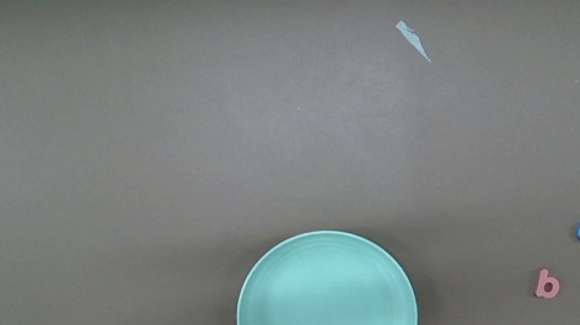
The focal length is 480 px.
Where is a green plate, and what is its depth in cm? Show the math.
Pixel: (327, 304)
Edge pixels: (237, 317), (417, 317)
Span in pixels = 417 - 237 = 180 px
True span ~ 19.7 cm
Depth = focal length * true span / span in pixels = 480 * 19.7 / 180 = 52.5 cm
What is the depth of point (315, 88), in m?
0.52
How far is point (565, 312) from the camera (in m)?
0.55
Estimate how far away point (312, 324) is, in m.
0.54
